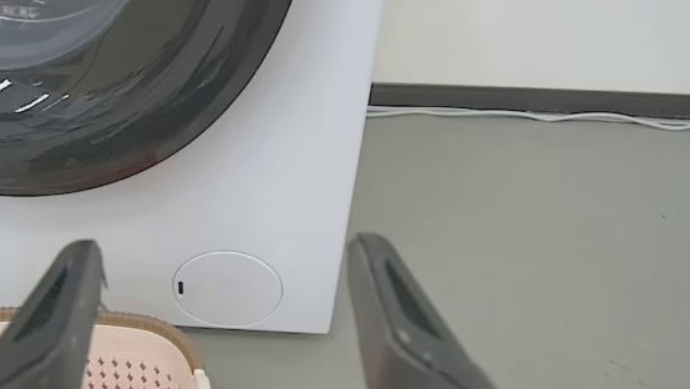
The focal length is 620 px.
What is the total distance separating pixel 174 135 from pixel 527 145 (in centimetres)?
76.6

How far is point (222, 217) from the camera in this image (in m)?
0.613

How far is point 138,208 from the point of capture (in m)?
0.591

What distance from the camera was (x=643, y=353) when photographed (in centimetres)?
76.8

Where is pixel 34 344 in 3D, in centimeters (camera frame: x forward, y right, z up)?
(7.9, -4.3, -2.1)

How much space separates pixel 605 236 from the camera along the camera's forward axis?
942 millimetres

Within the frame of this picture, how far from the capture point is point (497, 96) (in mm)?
1271

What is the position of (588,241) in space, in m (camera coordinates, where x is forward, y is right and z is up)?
(0.929, 0.333, -0.065)

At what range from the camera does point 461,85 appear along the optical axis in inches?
49.35

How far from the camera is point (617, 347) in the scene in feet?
2.524

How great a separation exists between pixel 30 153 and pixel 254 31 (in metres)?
0.222

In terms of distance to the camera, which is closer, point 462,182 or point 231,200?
point 231,200

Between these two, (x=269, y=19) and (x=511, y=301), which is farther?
(x=511, y=301)

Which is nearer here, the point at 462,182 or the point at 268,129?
the point at 268,129

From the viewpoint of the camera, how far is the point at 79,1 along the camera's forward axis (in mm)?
476

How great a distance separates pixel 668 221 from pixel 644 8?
45.1 cm

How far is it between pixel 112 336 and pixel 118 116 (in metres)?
0.197

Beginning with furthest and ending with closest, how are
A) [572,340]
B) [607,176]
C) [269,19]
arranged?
[607,176], [572,340], [269,19]

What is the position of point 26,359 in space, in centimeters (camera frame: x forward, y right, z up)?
(7.6, -4.2, -2.2)

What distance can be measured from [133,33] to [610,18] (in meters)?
1.009

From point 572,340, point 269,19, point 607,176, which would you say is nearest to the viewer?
point 269,19

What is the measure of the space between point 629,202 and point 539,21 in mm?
384

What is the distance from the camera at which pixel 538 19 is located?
1197 millimetres
